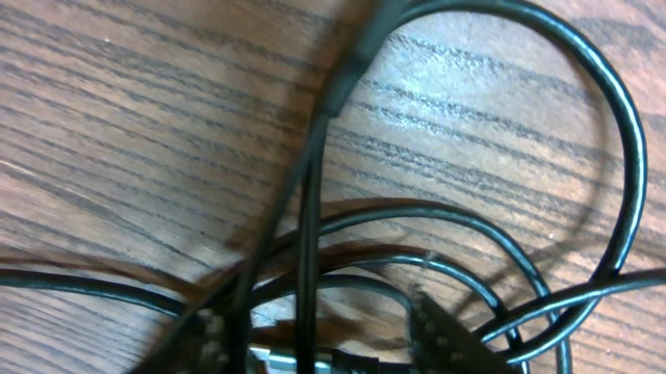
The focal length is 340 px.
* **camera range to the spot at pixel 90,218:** 9.9 centimeters
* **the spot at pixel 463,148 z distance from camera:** 10.2 centimeters
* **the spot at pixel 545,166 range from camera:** 10.6 centimeters
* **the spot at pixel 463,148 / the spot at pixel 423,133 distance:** 1.4 centimeters
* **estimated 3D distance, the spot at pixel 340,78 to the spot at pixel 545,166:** 7.1 centimeters
